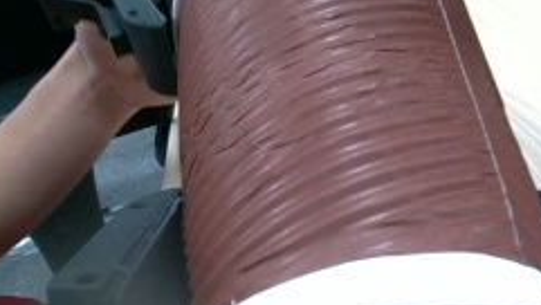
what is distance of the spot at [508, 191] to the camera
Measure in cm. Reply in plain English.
The distance between the lens and the spot at [508, 191] is 6.3 cm.

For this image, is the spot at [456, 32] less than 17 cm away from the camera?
yes

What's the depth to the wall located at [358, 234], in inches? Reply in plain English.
The estimated depth of the wall located at [358, 234] from the camera is 2.2 in.

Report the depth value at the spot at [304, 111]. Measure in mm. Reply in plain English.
The spot at [304, 111] sits 68 mm from the camera.

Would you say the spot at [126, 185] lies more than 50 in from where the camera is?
yes

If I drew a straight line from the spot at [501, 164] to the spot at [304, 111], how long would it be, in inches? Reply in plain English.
As the crow flies, the spot at [501, 164] to the spot at [304, 111] is 1.1 in.

